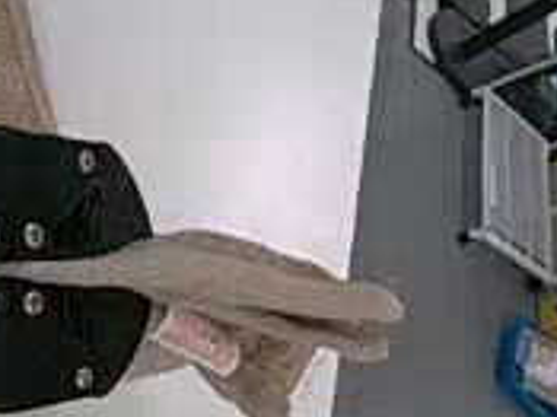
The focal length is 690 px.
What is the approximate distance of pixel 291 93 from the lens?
489 mm

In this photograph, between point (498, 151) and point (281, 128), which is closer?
point (281, 128)

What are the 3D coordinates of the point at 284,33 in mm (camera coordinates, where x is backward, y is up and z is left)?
(-504, 123, -7)

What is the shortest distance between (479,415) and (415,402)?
10.43 inches

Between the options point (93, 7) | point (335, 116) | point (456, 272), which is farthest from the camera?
point (456, 272)

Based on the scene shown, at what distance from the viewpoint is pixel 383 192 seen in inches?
73.76

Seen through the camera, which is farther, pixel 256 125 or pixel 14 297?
pixel 256 125

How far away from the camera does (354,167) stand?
0.506 metres

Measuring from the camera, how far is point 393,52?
209.9 centimetres

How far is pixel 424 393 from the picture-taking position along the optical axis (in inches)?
67.40

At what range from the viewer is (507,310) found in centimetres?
207.2

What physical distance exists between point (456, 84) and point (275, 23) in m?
1.845

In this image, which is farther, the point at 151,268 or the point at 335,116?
the point at 335,116

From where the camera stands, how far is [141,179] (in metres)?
0.393

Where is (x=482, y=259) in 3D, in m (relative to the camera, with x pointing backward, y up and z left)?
(-2.070, -0.157, -0.631)

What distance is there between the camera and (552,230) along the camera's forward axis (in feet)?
7.185

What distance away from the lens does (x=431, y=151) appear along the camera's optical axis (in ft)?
6.799

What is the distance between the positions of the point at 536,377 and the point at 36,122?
182.9 centimetres

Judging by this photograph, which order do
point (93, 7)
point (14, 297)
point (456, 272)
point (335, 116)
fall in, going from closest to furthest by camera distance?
1. point (14, 297)
2. point (93, 7)
3. point (335, 116)
4. point (456, 272)

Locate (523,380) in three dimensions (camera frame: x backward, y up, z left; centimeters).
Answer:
(-187.7, -49.4, -70.3)

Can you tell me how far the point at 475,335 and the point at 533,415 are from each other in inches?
11.85

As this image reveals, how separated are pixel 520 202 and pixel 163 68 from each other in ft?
6.193

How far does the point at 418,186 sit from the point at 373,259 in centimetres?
32.9
